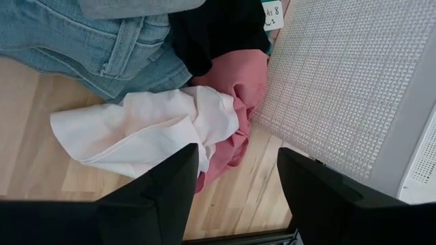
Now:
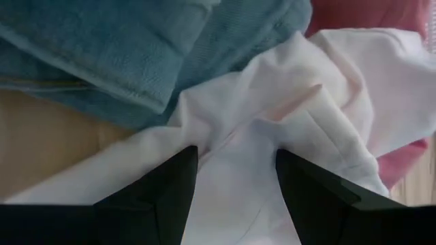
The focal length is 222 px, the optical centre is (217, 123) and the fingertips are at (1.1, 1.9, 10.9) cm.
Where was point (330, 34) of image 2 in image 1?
[200, 88]
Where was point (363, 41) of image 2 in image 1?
[209, 97]
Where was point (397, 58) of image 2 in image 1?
[218, 108]
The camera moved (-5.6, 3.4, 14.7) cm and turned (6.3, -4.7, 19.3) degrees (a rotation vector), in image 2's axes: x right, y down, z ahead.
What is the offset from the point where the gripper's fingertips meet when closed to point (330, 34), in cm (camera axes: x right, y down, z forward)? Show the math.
In image 1: (200, 88)
Lens distortion: small
Corrected for the turn = (200, 88) rotated by (-6.3, 4.7, -19.3) degrees = (212, 117)
Parallax in x = 212 - 330 = -118 px
Pixels from centre = 212 - 217 = -5 px
Depth = (focal length * move right - pixels from centre * move ahead) / parallax = (222 * (-5.6) - (-5) * 14.7) / (-118) = (-1243.2 - (-73.5)) / (-118) = -1169.7 / (-118) = 9.9 cm
Right of the camera = (x - centre x) * depth / focal length = (330 - 217) * 9.9 / 222 = 5.0 cm
Down from the camera = (y - centre y) * depth / focal length = (34 - 123) * 9.9 / 222 = -4.0 cm
Offset = (right, down, depth) - fingertips = (5.0, -4.0, 9.9) - (1.1, 1.9, 10.9) = (3.9, -5.9, -1.0) cm
If I closed now, would that point be between the fingertips? no
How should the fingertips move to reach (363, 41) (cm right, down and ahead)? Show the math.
In image 1: (209, 97)
Lens distortion: small
Corrected for the turn = (209, 97) rotated by (-6.3, 4.7, -19.3) degrees = (223, 122)
Parallax in x = 223 - 363 = -140 px
Pixels from centre = 223 - 217 = 6 px
Depth = (focal length * move right - pixels from centre * move ahead) / parallax = (222 * (-5.6) - 6 * 14.7) / (-140) = (-1243.2 - 88.2) / (-140) = -1331.4 / (-140) = 9.5 cm
Right of the camera = (x - centre x) * depth / focal length = (363 - 217) * 9.5 / 222 = 6.2 cm
Down from the camera = (y - centre y) * depth / focal length = (41 - 123) * 9.5 / 222 = -3.5 cm
Offset = (right, down, depth) - fingertips = (6.2, -3.5, 9.5) - (1.1, 1.9, 10.9) = (5.1, -5.4, -1.4) cm
If I closed now, would that point be between the fingertips? no
